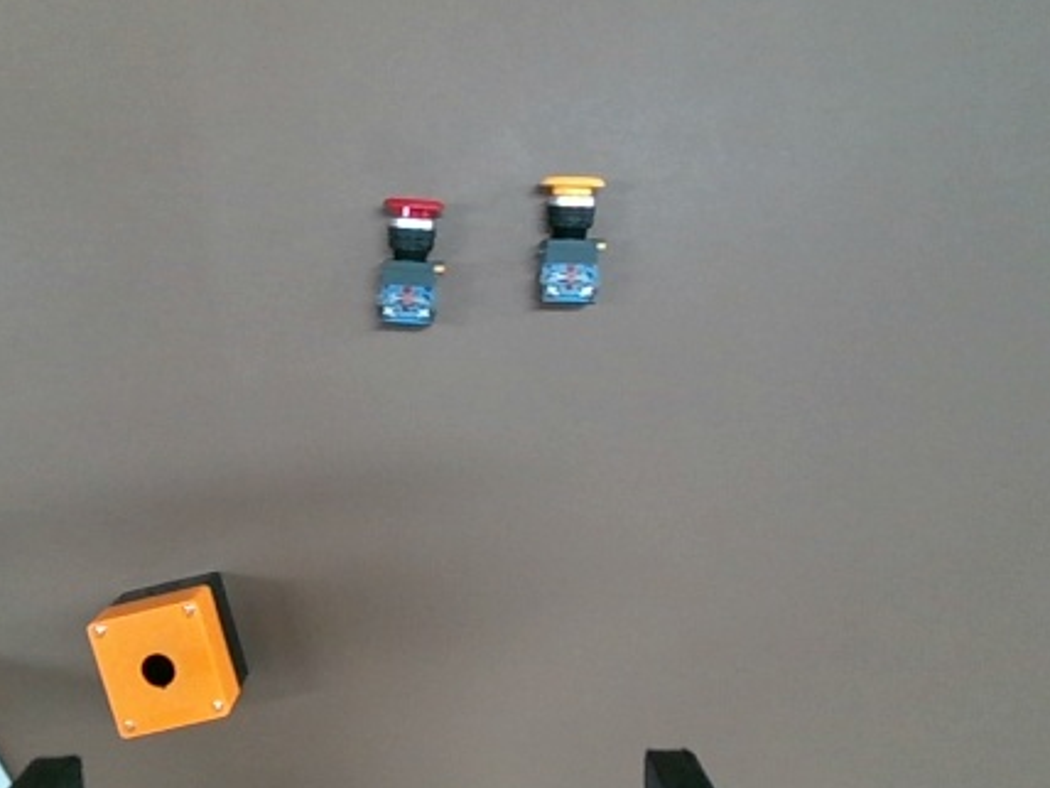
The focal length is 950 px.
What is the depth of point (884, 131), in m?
0.589
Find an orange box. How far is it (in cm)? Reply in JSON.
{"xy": [168, 651], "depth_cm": 58.5}
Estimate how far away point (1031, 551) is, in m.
0.625
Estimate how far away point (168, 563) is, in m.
0.640
